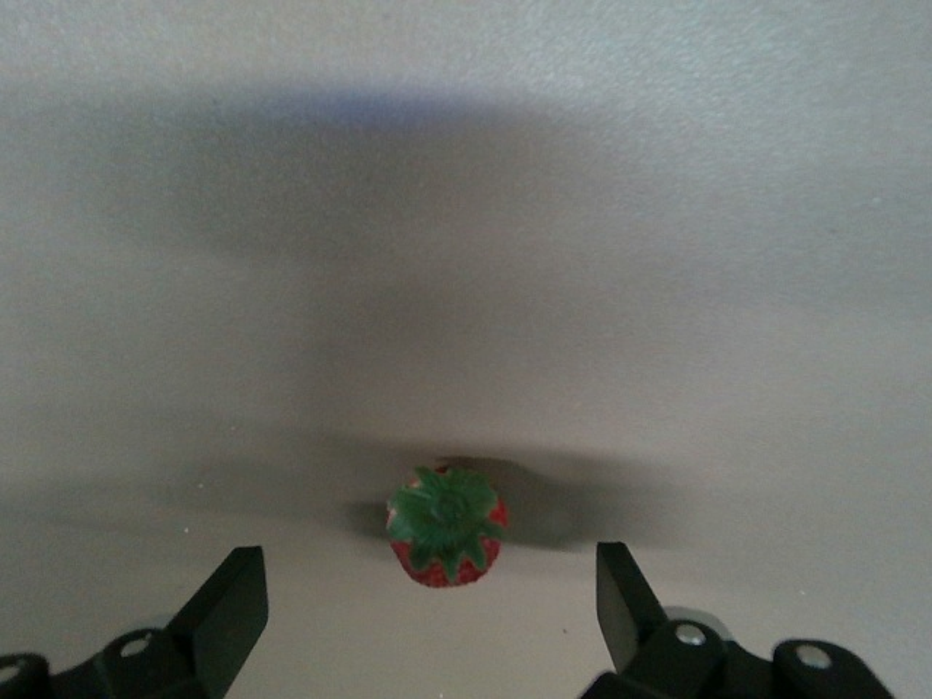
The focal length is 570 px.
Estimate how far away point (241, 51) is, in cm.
11.4
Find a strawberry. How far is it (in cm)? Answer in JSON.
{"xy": [447, 517], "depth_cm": 13.9}
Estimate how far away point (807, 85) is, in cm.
11.3
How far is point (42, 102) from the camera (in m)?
0.119
